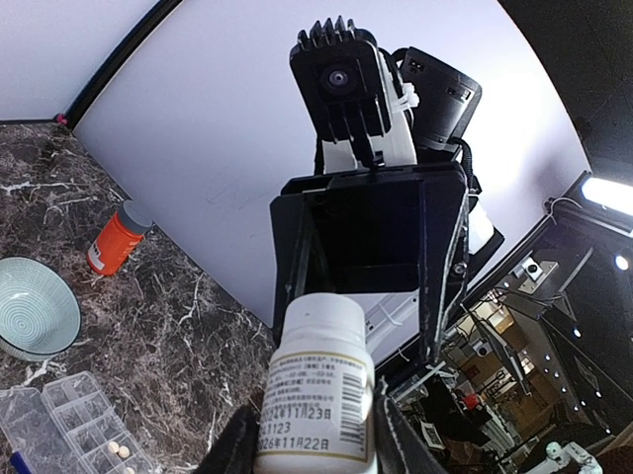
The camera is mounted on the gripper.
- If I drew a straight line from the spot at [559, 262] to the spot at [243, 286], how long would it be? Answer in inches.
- The distance from the spot at [559, 262] to the spot at [243, 286] is 31.8 inches.
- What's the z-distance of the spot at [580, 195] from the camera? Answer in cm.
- The depth of the spot at [580, 195] is 64.4 centimetres.
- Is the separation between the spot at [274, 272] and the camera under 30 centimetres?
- Nope.
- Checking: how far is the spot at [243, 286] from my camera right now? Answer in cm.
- Looking through the camera, the spot at [243, 286] is about 79.2 centimetres away.
